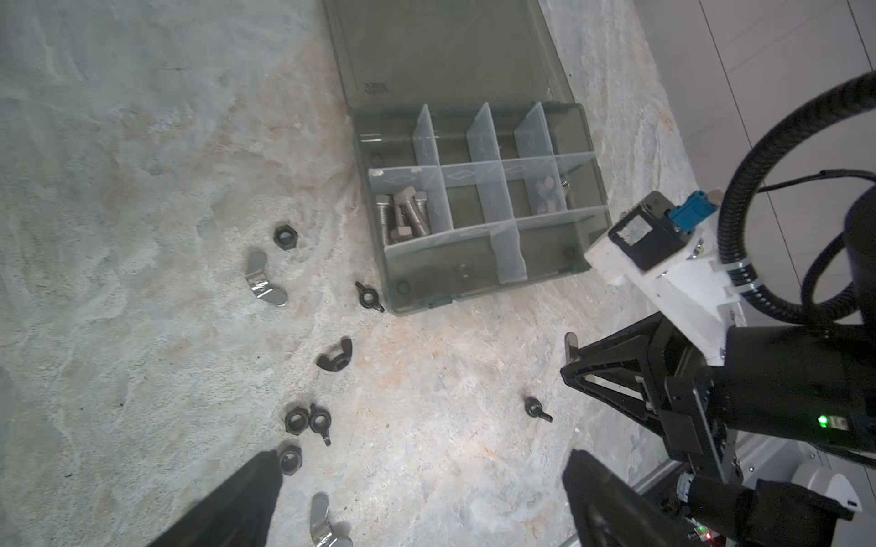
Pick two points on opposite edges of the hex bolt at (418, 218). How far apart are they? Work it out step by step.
Real size: about 5.1 cm
Edge pixels: (402, 191), (428, 234)
Size in the image = sqrt((428 - 402)^2 + (234 - 191)^2) = 50 px
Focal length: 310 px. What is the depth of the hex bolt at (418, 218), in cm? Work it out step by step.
Depth = focal length * real size / size in the image = 310 * 5.1 / 50 = 31.6 cm
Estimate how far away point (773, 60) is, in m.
0.469
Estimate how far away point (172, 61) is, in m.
0.303
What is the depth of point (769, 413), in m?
0.162
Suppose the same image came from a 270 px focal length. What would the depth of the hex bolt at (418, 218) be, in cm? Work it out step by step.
Depth = focal length * real size / size in the image = 270 * 5.1 / 50 = 27.5 cm
